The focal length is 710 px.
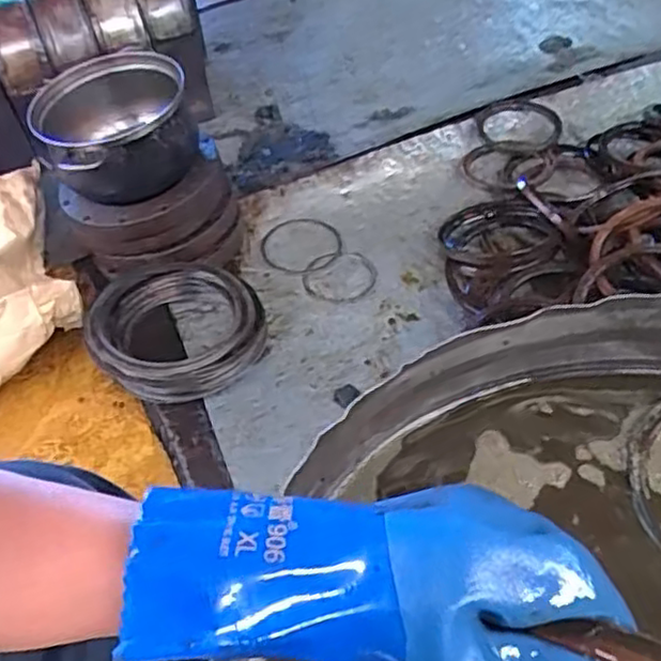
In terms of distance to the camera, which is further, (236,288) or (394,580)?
(236,288)

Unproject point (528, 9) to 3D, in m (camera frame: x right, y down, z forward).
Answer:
(0.493, -0.799, 1.756)

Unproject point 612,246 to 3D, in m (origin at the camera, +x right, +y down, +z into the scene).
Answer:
(0.395, -0.118, 0.992)

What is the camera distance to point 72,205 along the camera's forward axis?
1.000 metres

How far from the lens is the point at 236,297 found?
3.109ft

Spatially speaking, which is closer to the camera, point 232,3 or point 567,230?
point 567,230

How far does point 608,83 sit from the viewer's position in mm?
1368

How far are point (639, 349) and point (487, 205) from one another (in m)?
0.612

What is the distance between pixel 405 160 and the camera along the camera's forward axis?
1.219 meters

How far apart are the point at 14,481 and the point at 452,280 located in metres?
0.804

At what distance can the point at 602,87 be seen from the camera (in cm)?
136.2

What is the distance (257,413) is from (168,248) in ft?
0.895

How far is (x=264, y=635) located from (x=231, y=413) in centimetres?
63.3

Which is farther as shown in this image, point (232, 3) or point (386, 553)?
point (232, 3)

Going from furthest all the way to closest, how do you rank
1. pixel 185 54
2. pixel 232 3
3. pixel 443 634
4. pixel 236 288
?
pixel 232 3 > pixel 185 54 > pixel 236 288 > pixel 443 634

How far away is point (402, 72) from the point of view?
1526 millimetres

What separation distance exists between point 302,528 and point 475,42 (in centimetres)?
154.5

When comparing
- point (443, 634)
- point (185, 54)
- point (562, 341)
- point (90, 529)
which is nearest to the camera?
point (443, 634)

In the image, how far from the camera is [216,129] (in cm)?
137.2

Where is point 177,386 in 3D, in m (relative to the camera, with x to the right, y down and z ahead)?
(-0.191, 0.070, 0.881)

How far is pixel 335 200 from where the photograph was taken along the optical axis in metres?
1.172

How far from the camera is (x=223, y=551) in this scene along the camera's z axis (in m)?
0.287

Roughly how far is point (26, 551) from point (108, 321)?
65.3 cm
